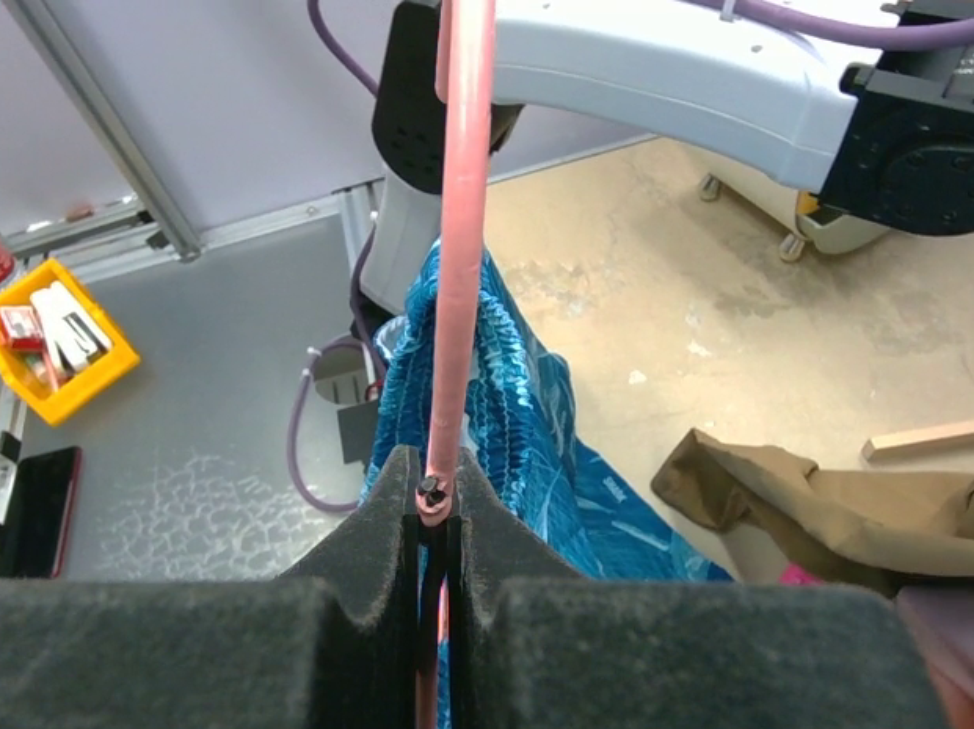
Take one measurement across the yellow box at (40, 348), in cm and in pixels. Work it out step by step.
Real size: about 12.5 cm
Edges: (1, 378), (96, 306)
Size in the image = sqrt((96 - 1)^2 + (378 - 306)^2) = 119 px
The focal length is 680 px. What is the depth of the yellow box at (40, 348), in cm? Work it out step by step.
Depth = focal length * real size / size in the image = 680 * 12.5 / 119 = 71.4 cm
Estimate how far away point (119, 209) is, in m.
1.068
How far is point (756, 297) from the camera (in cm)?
71.4
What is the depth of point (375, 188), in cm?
91.2
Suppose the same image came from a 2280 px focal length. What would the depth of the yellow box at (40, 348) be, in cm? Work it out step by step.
Depth = focal length * real size / size in the image = 2280 * 12.5 / 119 = 239.5 cm
